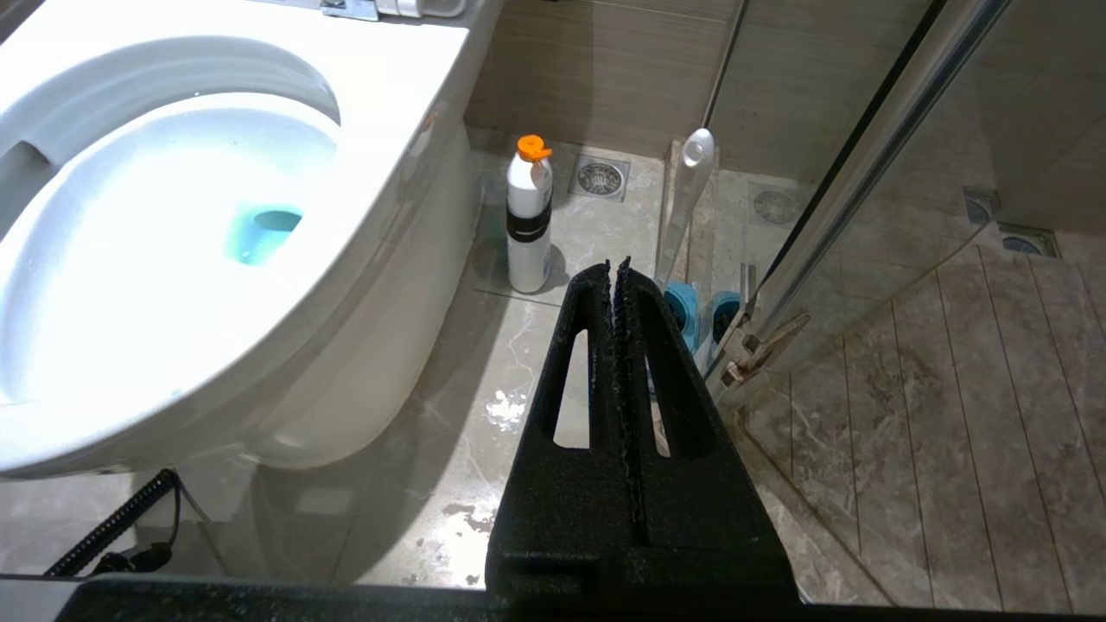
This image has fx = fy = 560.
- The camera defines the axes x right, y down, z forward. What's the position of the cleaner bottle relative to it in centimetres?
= (-3.7, -11.3, 73.5)
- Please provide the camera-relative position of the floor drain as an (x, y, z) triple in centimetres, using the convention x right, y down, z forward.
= (7.7, -24.4, 101.3)
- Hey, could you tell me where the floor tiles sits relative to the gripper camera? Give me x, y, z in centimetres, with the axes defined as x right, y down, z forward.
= (-10.5, 7.5, 80.5)
